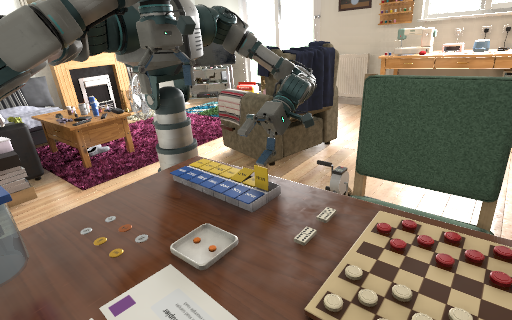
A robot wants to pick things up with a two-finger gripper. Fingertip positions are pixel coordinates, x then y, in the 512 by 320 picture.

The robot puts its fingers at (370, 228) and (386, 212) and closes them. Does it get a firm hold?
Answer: No

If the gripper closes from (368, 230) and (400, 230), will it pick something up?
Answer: Yes

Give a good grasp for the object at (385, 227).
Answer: [[370, 227], [398, 232]]

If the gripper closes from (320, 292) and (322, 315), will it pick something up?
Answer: No

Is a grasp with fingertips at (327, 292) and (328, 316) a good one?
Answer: Yes

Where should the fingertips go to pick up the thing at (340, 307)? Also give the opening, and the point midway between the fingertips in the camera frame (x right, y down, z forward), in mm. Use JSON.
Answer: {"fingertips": [[315, 301], [351, 307]], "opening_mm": 45, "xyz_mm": [98, 184, 388]}

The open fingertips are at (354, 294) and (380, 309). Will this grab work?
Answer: Yes

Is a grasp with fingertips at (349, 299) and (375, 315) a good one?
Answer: No

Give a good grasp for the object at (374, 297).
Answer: [[349, 295], [386, 304]]

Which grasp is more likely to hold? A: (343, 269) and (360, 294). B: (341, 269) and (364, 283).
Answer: B

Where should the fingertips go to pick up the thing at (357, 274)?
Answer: [[341, 279], [364, 269]]

